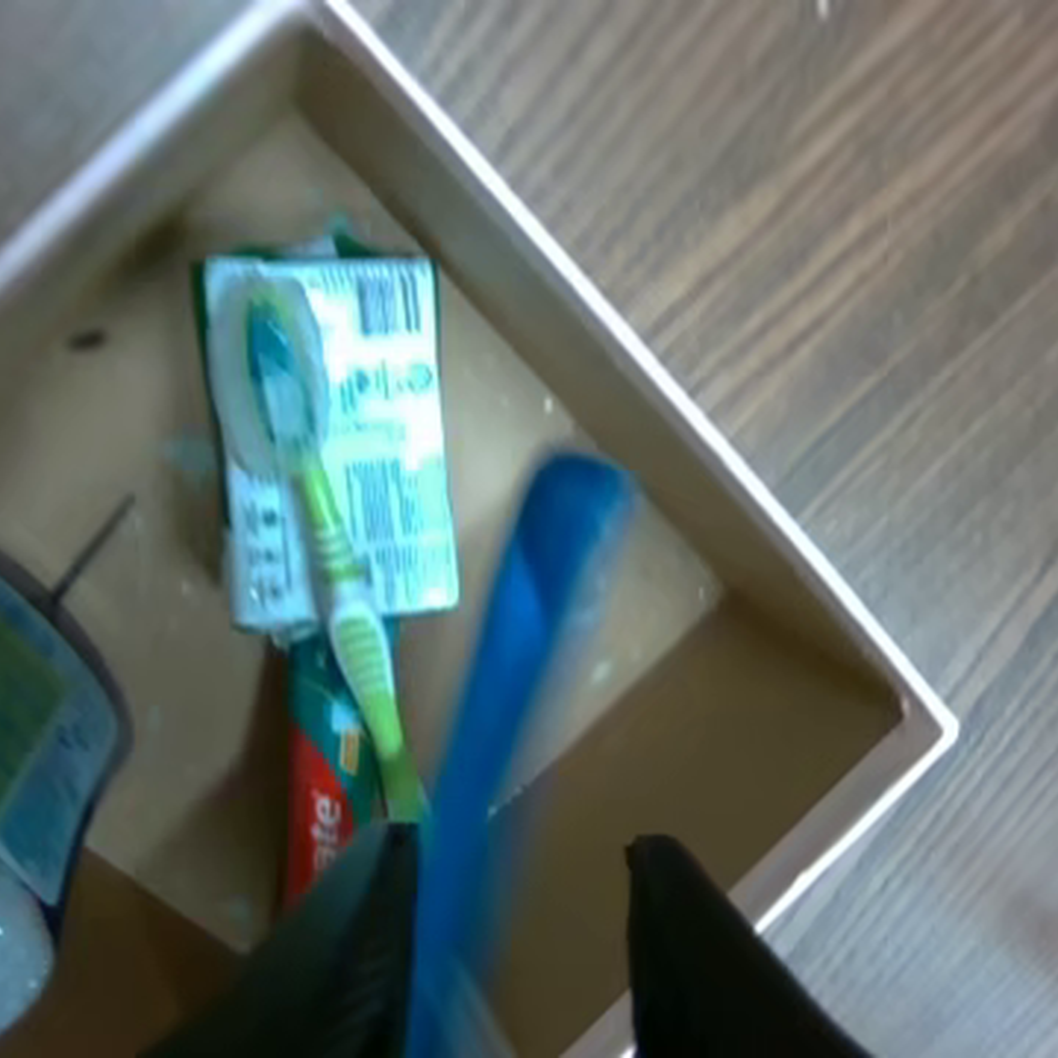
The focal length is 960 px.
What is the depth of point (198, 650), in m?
0.27
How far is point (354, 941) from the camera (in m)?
0.07
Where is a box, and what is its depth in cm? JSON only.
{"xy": [750, 724], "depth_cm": 24.0}
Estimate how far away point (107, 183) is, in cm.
14.3
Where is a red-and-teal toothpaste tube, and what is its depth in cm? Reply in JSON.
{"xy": [330, 750], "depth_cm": 25.2}
